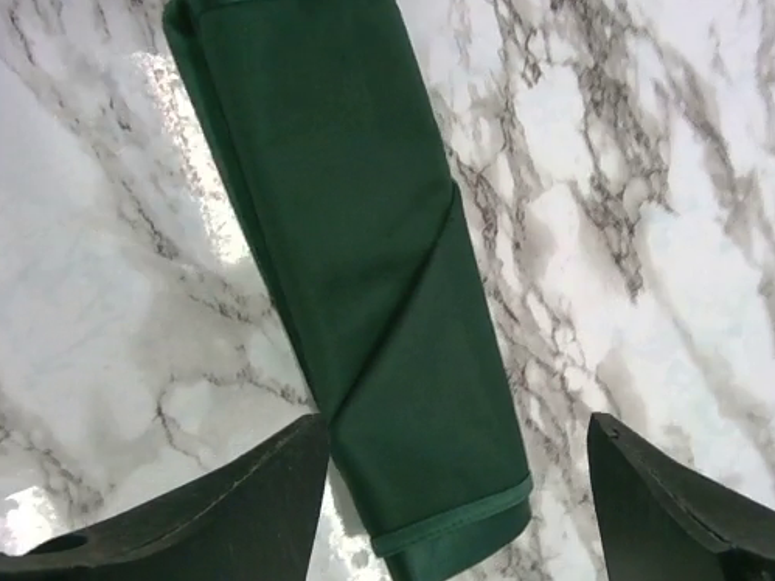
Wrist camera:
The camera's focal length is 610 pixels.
The lateral offset of the marble at (696, 157) from the gripper fingertips is 130 millimetres to the right.
Seen from the camera, the marble at (696, 157) lies at a depth of 345 millimetres.
